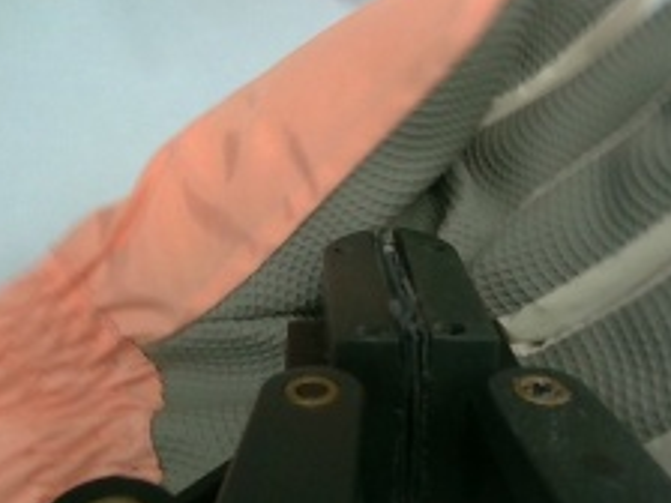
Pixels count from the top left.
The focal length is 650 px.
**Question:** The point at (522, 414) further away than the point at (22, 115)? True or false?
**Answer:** false

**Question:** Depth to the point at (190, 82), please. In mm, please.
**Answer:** 193 mm

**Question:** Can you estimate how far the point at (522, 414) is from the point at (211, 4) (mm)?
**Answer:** 179 mm

